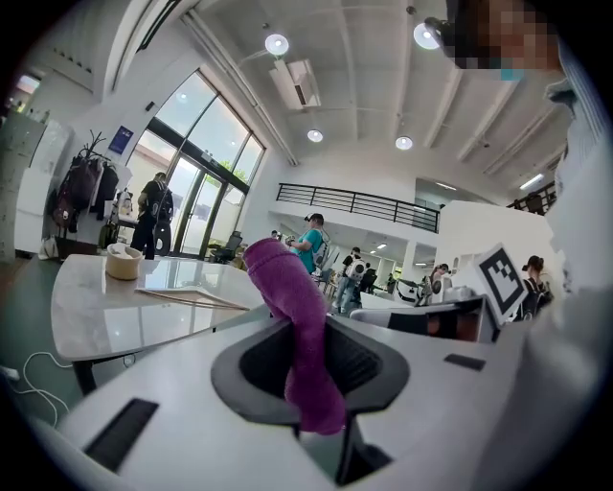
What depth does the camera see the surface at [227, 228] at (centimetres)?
449.0

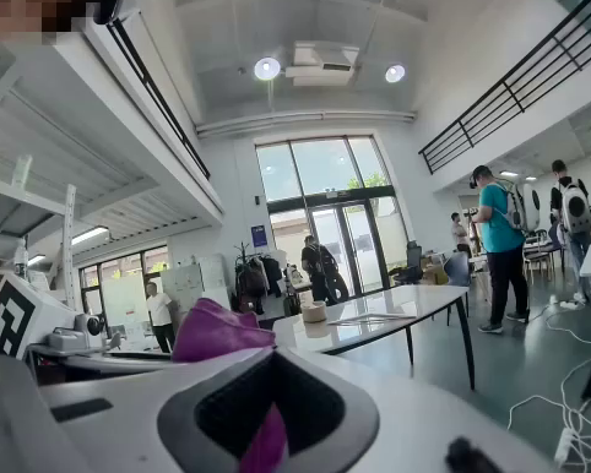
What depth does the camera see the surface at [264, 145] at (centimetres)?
489.9

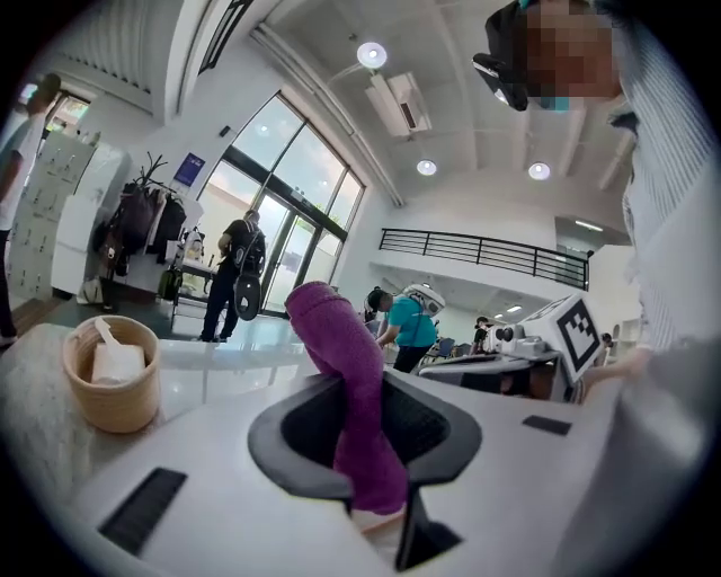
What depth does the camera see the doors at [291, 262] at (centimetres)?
374.3

